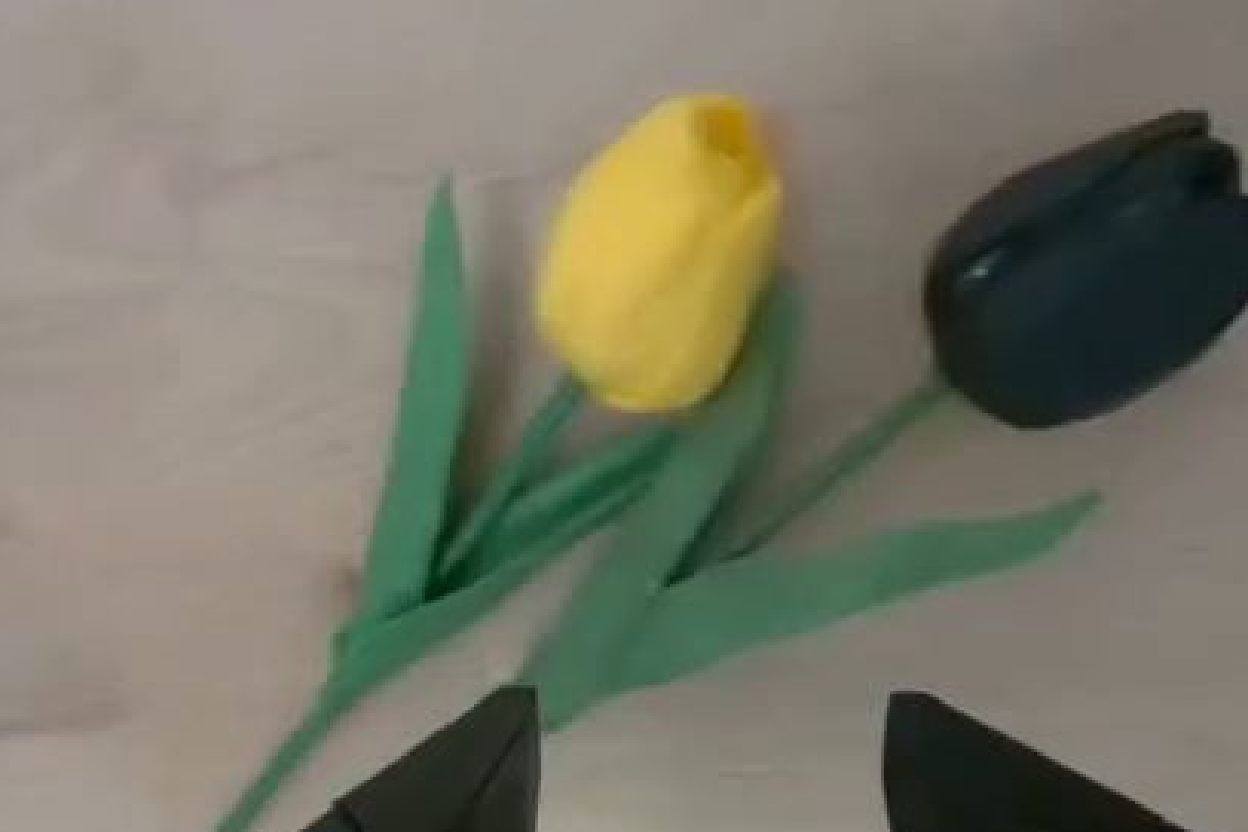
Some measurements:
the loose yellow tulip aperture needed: 3.1 centimeters
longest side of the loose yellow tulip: 4.7 centimeters
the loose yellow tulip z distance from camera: 13.6 centimeters
